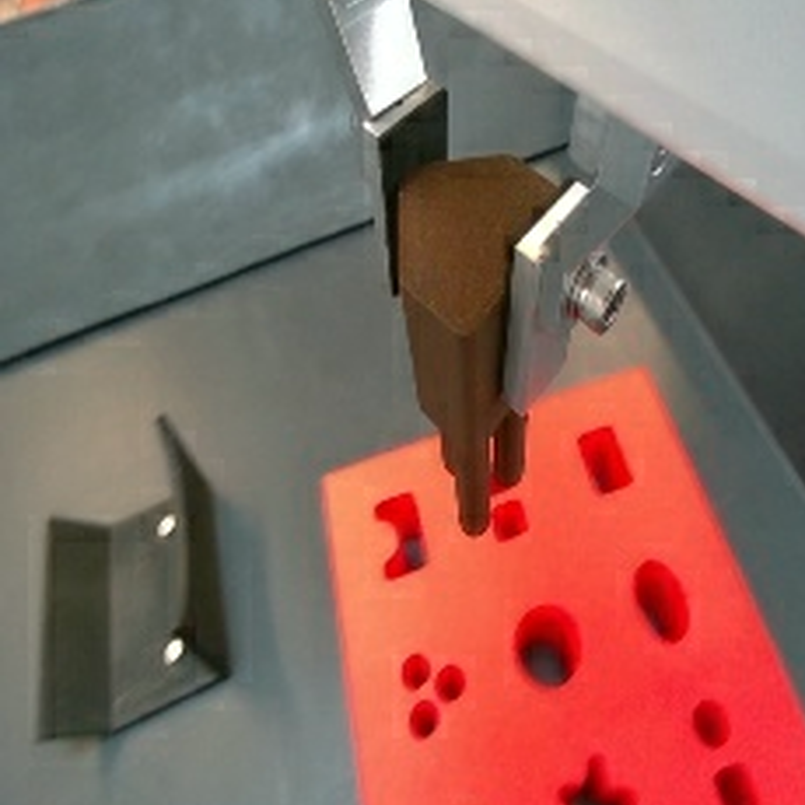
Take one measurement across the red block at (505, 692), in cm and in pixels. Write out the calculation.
Physical span ≈ 22.8 cm
Edge pixels: (354, 744), (755, 608)
Apparent span = √((755 − 354)² + (744 − 608)²) = 423 px
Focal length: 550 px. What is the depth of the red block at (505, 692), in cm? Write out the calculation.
Depth = focal length × physical span ÷ apparent span = 550 × 22.8 ÷ 423 = 29.6 cm
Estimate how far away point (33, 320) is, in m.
0.497
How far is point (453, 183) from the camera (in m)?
0.130
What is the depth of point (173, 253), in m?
0.508
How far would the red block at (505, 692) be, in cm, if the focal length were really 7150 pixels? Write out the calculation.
Depth = focal length × physical span ÷ apparent span = 7150 × 22.8 ÷ 423 = 385.4 cm
